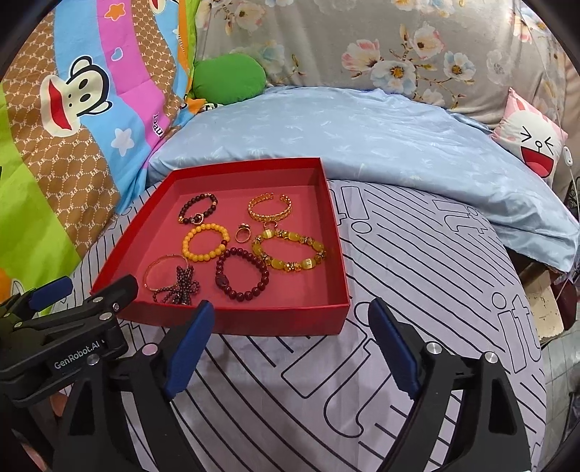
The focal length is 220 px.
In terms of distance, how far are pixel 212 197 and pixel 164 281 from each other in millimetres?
155

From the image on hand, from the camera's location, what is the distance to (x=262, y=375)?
0.155m

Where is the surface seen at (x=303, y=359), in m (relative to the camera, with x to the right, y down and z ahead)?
(0.010, 0.092, 0.163)

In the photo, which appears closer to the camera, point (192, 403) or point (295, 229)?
point (192, 403)

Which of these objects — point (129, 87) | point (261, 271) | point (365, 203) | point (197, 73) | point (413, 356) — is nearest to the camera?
point (413, 356)

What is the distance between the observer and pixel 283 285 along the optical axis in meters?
0.215

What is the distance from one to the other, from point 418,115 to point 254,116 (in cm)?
58.7

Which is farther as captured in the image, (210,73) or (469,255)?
(210,73)

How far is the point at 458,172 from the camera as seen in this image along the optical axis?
33.1cm

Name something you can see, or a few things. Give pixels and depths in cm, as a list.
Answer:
- striped bed (417, 291): 20.0 cm

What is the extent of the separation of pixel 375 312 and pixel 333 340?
0.091 m

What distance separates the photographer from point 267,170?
32.3 cm

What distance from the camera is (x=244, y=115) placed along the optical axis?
0.586m

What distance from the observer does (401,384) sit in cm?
6.4

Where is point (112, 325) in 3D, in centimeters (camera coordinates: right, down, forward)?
(-8.1, 3.7, 7.2)

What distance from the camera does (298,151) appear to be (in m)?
0.365

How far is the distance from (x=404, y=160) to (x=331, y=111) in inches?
13.87

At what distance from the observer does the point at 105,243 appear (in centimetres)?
27.5
